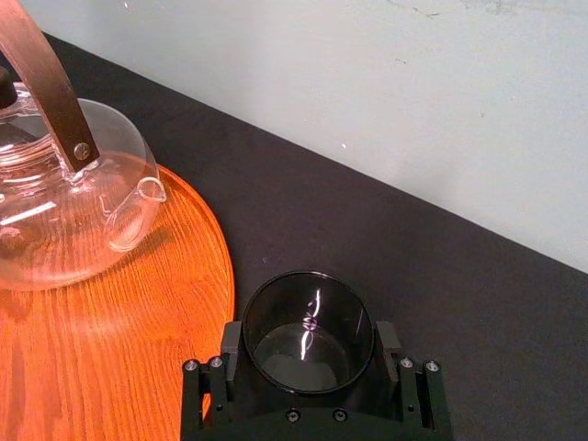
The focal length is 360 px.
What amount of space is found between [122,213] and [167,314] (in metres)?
0.071

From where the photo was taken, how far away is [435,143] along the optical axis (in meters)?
0.294

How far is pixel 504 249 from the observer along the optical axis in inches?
11.46

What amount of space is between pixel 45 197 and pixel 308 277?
0.155 metres

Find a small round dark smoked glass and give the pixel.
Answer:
[308, 322]

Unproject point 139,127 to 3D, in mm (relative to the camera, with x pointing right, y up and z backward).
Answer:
(-167, 105, -382)

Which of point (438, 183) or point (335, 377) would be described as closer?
point (335, 377)

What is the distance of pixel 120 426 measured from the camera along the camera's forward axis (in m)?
0.190

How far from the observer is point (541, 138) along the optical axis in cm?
24.7

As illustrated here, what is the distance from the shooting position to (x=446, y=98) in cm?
26.7

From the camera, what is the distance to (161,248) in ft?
0.889

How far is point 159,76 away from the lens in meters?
0.448

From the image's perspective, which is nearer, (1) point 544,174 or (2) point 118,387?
(2) point 118,387

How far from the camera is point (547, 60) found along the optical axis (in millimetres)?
220

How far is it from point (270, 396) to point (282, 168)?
22.4 centimetres

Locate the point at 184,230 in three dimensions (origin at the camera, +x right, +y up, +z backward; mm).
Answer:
(-88, -3, -283)

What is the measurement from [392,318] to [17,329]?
240mm

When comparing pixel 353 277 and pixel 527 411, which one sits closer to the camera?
pixel 527 411
